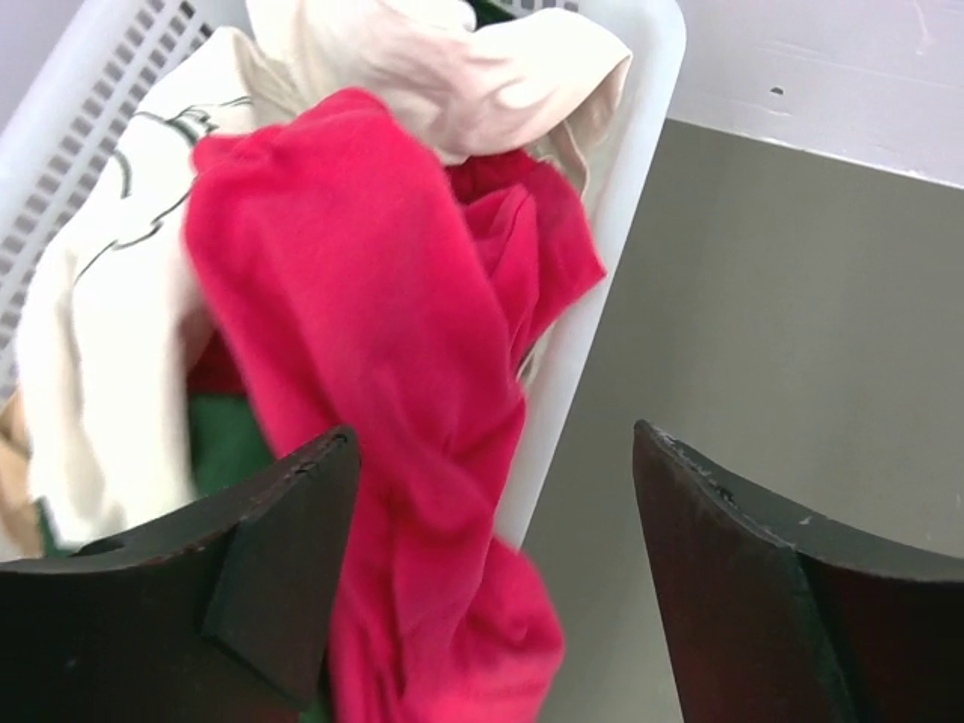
Query: Which way does the cream-white t-shirt at column 106, row 347 have to go in the picture to reach the pale tan garment at column 467, row 61? Up or down?
Result: up
Query: What horizontal direction, left or right, takes the pale tan garment at column 467, row 61 to the white slatted basket at column 639, row 91 in this picture?
Result: right
Query: Considering only the image's vertical axis, to reach the cream-white t-shirt at column 106, row 347, which way does the white slatted basket at column 639, row 91 need to move?
Result: down
Query: On which side of the crimson t-shirt at column 362, row 302 do the gripper's jaws appear in the photo, left or right?
Result: right
